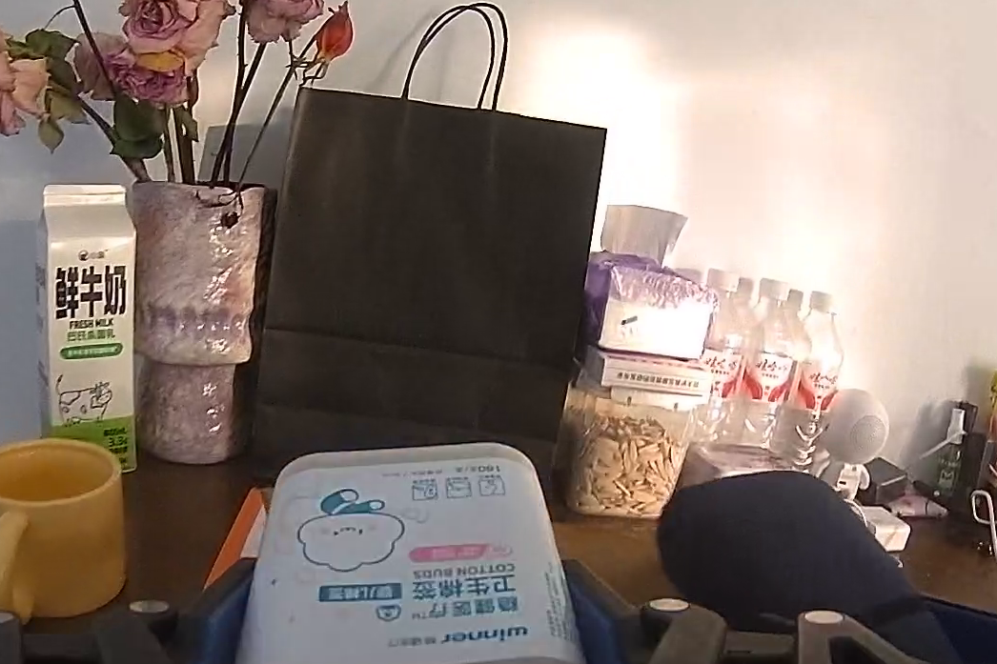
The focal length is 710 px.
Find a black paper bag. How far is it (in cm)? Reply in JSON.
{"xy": [435, 230], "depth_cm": 55.5}
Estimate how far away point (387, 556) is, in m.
0.12
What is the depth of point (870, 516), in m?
0.59
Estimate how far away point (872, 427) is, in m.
0.65
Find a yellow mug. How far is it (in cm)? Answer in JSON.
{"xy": [48, 510], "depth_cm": 34.2}
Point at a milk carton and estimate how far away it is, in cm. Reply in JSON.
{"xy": [85, 277], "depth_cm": 49.7}
